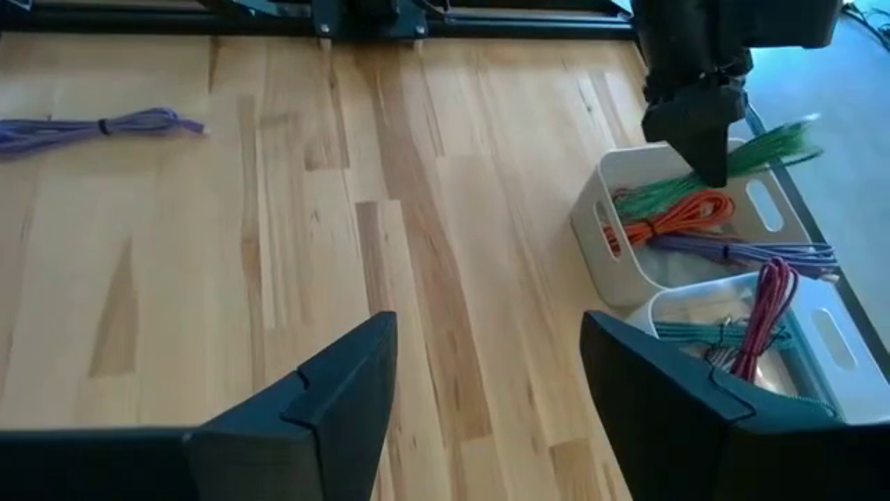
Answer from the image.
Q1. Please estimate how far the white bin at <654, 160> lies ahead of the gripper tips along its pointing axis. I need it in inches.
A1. 14in

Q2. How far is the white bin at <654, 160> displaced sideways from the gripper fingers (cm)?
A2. right 19cm

